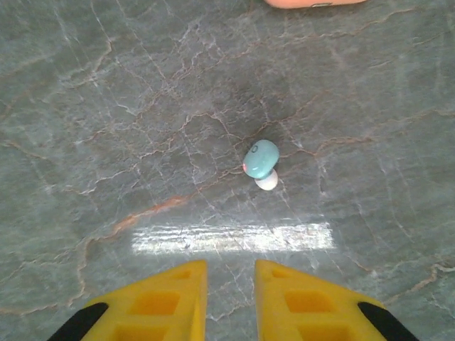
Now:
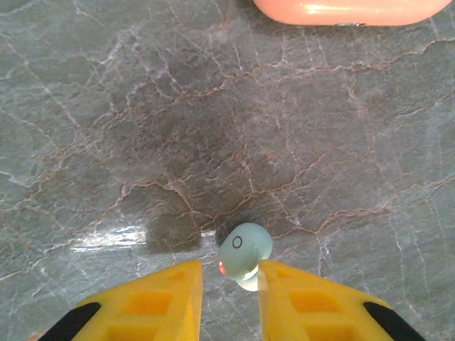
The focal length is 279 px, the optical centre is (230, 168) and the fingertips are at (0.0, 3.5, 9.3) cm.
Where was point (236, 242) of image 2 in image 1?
[254, 149]
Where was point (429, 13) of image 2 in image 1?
out of view
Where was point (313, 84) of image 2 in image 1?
[306, 47]
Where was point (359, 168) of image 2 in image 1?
[344, 106]
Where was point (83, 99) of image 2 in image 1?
[168, 62]
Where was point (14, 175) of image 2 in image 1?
[129, 107]
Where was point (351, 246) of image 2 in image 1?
[343, 167]
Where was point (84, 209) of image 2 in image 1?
[164, 130]
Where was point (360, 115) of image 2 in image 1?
[341, 67]
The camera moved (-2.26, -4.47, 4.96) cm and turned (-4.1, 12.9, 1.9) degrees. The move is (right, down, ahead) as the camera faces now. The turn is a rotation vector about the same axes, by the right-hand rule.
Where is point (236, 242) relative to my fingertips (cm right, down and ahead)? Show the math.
Same point in image 1: (254, 149)
Lens distortion: small
Corrected for the turn = (254, 149) rotated by (4.1, -12.9, -1.9) degrees = (190, 129)
Parallax in y = 129 - 242 = -113 px
Pixels from centre = 129 - 168 = -39 px
Depth = (focal length * move down - pixels from centre * move ahead) / parallax = (279 * (-4.47) - (-39) * 4.96) / (-113) = (-1247.13 - (-193.44)) / (-113) = -1053.69 / (-113) = 9.3 cm
Right of the camera = (x - centre x) * depth / focal length = (236 - 230) * 9.3 / 279 = 0.2 cm
Down from the camera = (y - centre y) * depth / focal length = (242 - 168) * 9.3 / 279 = 2.5 cm
Offset = (right, down, depth) - fingertips = (0.2, 2.5, 9.3) - (0.0, 3.5, 9.3) = (0.2, -1.0, 0.0) cm
Would closing now pinch that exact spot? yes
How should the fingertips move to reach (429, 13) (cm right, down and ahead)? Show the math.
Same point in image 1: out of view, so can't triangulate
Depth by eye ~ 7.6 cm
Right of the camera = (x - centre x) * depth / focal length = (429 - 230) * 7.6 / 279 = 5.4 cm
Down from the camera = (y - centre y) * depth / focal length = (13 - 168) * 7.6 / 279 = -4.2 cm
Offset = (right, down, depth) - fingertips = (5.4, -4.2, 7.6) - (0.0, 3.5, 9.3) = (5.4, -7.7, -1.7) cm
Would closing now pinch that exact spot? no
